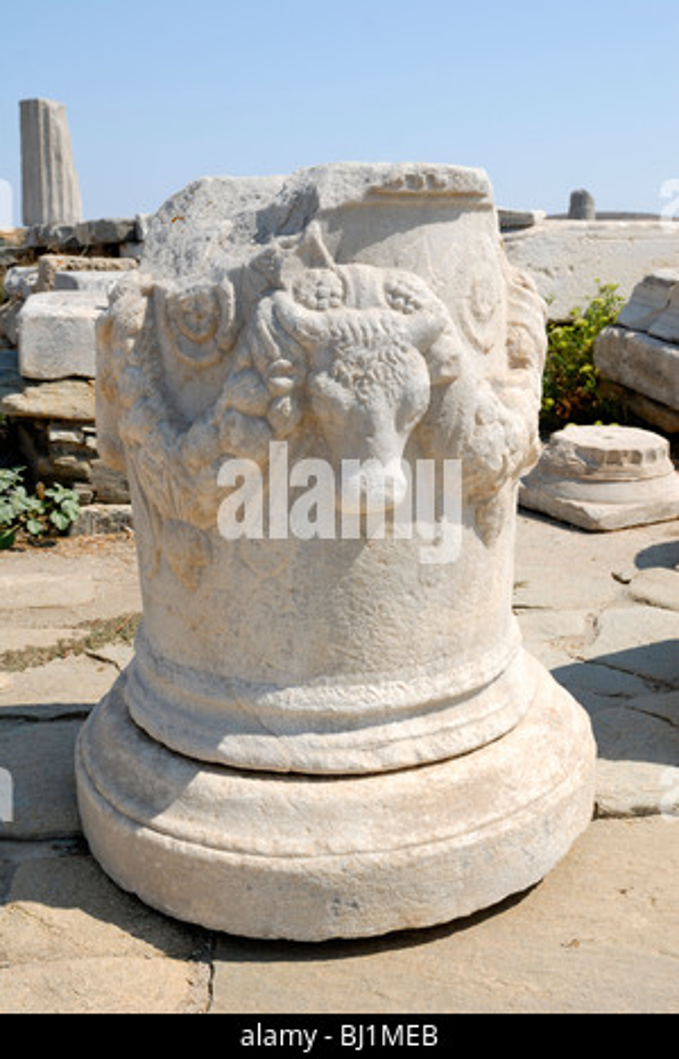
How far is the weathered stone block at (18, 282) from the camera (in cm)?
833.6
